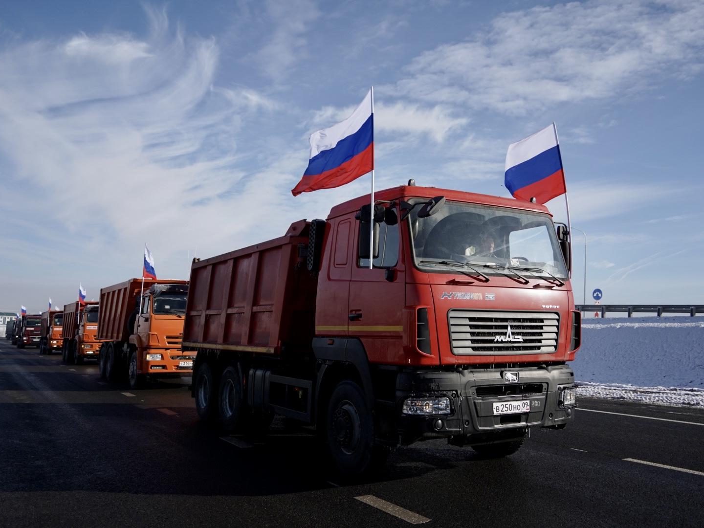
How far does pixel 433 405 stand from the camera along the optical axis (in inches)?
206

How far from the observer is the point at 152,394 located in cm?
1384

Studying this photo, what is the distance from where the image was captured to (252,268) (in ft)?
28.9

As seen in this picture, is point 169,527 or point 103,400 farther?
point 103,400

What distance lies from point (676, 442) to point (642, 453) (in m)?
1.03

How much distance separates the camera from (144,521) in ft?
15.0

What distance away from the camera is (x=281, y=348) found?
768 centimetres

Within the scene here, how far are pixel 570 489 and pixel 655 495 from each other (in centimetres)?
69

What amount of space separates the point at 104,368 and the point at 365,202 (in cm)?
1423

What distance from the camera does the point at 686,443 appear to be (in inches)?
299

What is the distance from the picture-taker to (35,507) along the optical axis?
495 centimetres

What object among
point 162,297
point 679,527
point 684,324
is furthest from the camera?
point 684,324

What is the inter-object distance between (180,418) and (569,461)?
6.36 meters

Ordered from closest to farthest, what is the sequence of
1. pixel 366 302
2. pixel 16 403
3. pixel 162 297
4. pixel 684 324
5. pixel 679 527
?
pixel 679 527 → pixel 366 302 → pixel 16 403 → pixel 162 297 → pixel 684 324

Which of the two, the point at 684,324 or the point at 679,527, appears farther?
the point at 684,324

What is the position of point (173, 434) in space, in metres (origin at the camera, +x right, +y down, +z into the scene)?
(-2.52, 2.41, 8.46)

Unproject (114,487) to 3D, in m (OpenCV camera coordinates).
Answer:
(-2.20, 2.07, 5.55)

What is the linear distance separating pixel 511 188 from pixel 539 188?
645 millimetres

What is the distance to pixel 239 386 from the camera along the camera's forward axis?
885 centimetres

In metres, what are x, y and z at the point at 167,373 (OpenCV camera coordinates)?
(-4.37, 2.59, 14.20)

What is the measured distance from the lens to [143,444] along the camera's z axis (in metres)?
7.59

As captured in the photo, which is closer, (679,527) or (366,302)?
(679,527)

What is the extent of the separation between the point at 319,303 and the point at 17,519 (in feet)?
11.6
